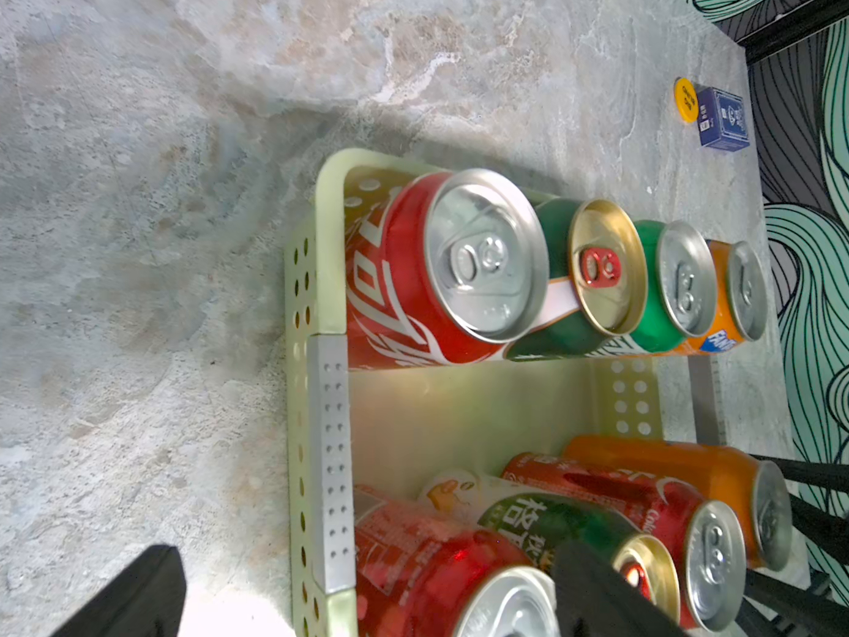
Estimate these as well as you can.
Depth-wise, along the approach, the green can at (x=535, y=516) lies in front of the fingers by 0.06 metres.
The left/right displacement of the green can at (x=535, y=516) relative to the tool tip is 0.07 metres right.
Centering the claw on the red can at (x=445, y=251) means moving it 0.02 metres right and 0.05 metres up.
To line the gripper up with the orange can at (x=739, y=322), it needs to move 0.21 metres right.
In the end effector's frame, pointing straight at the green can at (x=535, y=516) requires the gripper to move down.
